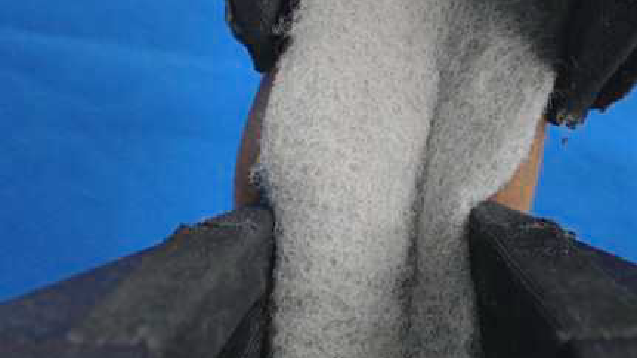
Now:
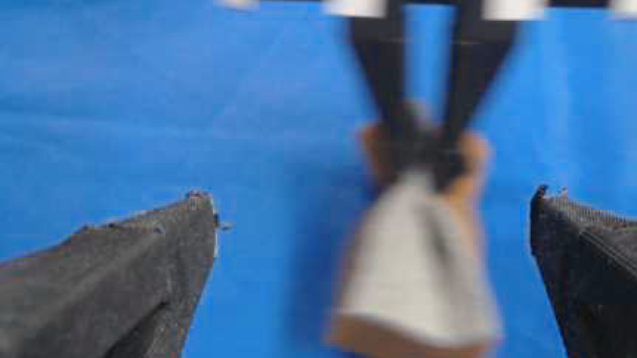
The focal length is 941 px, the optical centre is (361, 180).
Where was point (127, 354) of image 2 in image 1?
on the gripper
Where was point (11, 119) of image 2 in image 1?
out of view
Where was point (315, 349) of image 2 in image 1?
out of view
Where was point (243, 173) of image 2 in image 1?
hidden
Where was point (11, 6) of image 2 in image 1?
out of view
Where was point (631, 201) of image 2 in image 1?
out of view
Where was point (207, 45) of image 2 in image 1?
out of view
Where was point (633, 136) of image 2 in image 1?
out of view
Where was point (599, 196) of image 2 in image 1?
out of view
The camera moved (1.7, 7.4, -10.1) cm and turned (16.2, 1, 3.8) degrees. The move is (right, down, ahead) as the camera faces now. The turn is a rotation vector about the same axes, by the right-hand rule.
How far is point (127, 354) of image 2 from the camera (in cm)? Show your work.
Same point in image 1: it moves with the camera, so can't triangulate
Estimated depth ≈ 13.9 cm
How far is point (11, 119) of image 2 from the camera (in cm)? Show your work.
Same point in image 1: out of view, so can't triangulate
Estimated depth ≈ 40.7 cm
